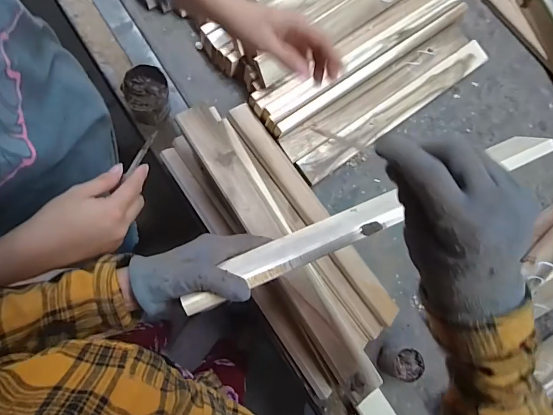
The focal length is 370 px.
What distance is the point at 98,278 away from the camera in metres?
0.335

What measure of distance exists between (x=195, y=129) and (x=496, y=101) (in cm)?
62.4

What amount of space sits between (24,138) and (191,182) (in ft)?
0.937

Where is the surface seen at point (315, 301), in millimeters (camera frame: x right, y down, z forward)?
(54, 132, 527)

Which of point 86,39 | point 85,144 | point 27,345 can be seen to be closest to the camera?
point 27,345

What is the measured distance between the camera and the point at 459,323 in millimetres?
257

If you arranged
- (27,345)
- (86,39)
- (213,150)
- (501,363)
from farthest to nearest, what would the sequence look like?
(86,39)
(213,150)
(27,345)
(501,363)

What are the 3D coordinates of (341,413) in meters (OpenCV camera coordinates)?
(0.108, 0.346, 0.629)

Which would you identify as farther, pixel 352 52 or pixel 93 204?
pixel 352 52

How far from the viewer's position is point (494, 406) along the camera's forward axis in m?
0.291

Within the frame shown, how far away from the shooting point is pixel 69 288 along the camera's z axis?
33.2 centimetres

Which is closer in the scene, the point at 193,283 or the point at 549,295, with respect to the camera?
the point at 193,283

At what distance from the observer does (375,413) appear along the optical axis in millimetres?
606

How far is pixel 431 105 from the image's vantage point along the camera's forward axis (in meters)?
0.738

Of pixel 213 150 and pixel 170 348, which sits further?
pixel 170 348

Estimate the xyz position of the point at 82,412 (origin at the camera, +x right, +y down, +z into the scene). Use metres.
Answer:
(-0.109, 0.115, 0.203)

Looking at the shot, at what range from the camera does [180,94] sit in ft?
2.133

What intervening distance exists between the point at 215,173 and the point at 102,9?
40.2 centimetres

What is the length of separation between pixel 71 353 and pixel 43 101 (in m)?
0.262

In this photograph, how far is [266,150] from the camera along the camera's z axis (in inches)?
24.99

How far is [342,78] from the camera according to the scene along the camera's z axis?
0.653 meters

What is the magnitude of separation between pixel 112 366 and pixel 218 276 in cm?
11.0

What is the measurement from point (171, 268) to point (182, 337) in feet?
3.410
